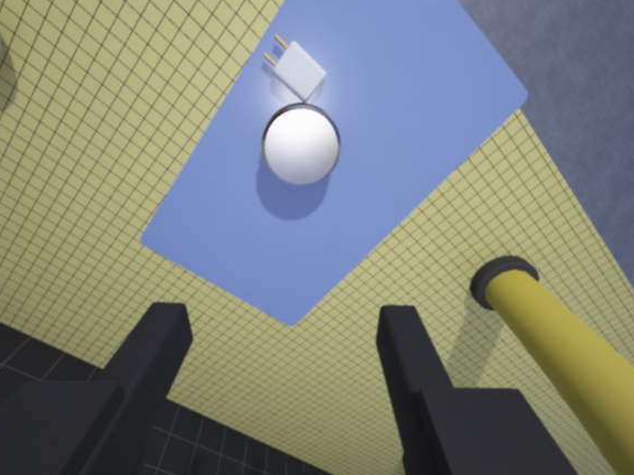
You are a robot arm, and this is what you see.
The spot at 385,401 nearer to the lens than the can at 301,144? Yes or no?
No.
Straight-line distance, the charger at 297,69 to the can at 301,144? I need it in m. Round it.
0.07 m.
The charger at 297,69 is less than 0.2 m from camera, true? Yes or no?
No.
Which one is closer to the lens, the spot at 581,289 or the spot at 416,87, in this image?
The spot at 416,87.
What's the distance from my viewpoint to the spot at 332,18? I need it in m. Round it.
0.30 m.
